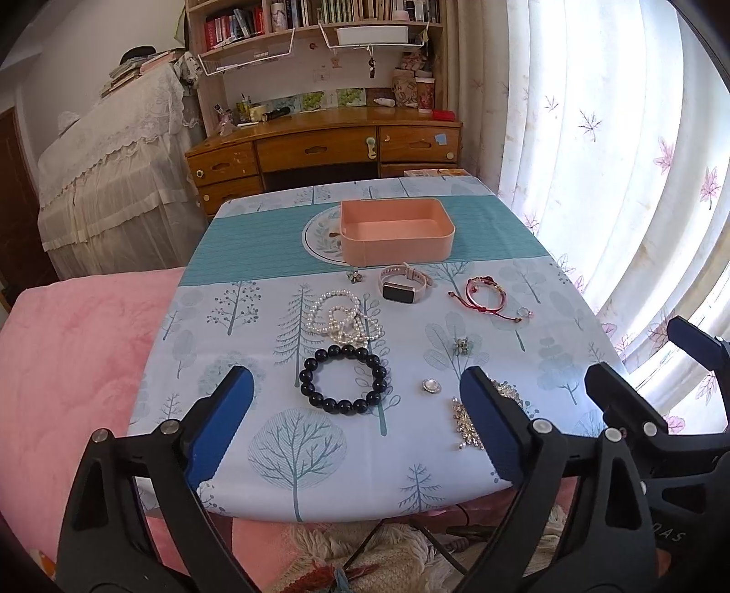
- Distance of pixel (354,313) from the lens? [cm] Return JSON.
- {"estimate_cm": 34.5}
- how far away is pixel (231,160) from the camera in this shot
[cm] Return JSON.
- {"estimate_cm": 101.3}
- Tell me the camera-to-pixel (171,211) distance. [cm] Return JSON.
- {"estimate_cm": 105.2}
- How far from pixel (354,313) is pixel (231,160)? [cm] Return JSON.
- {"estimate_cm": 102.3}
